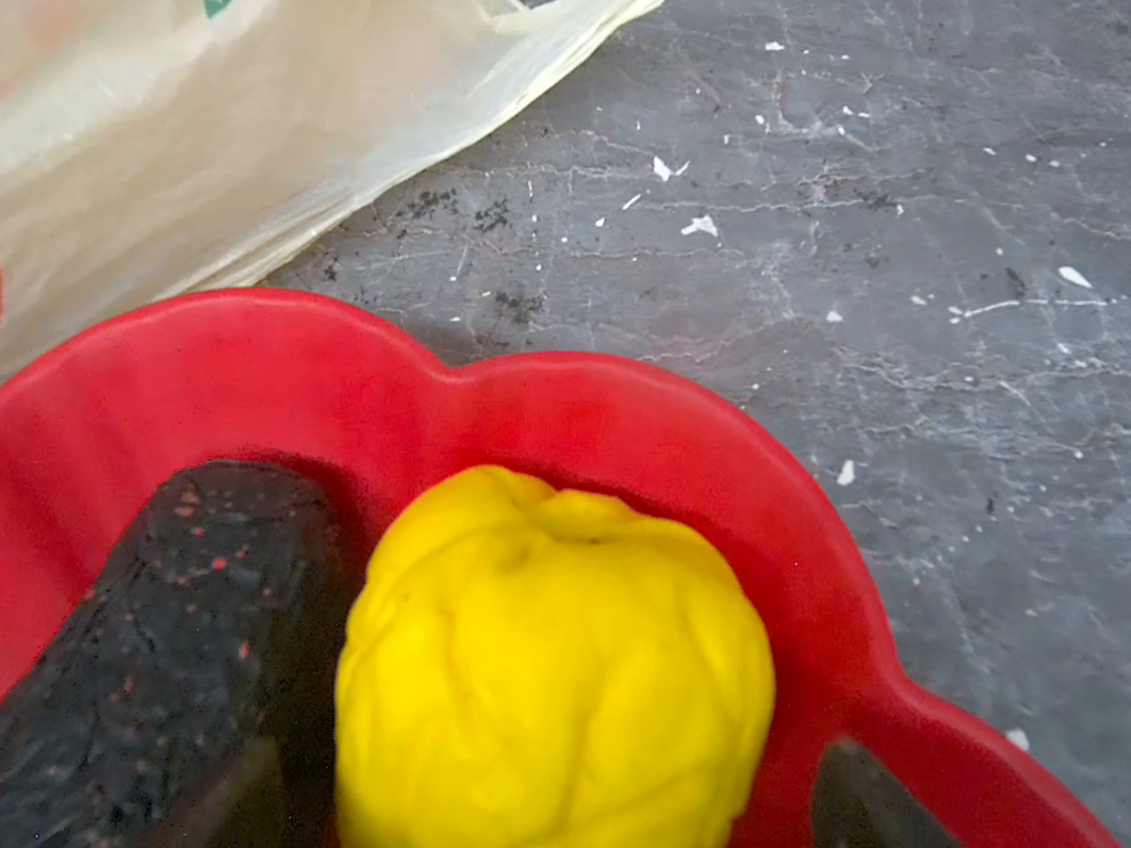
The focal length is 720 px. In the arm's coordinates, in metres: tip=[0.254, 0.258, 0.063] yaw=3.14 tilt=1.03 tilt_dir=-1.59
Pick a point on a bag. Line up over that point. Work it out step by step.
Bag: at (244, 31)
Spot straight below the gripper: (543, 772)
Error right in the image ≈ -0.060 m
Error up in the image ≈ 0.123 m
Image right, in the arm's axes = (cos(yaw), sin(yaw)) = (cos(3.14), sin(3.14)) = (-1.000, 0.002)
Image up, in the arm's axes = (-sin(yaw), cos(yaw)) = (-0.002, -1.000)
Move = error right · image right + error up · image up = -0.060 · (-1.000, 0.002) + 0.123 · (-0.002, -1.000) = (0.060, -0.123) m
Goal = tip + move = (0.254, 0.258) + (0.060, -0.123) = (0.314, 0.135) m
Length of the move = √(0.060² + (-0.123)²) = 0.137 m
Lined up before the move (within 0.02 m)? 0.137 ≥ 0.02, so no
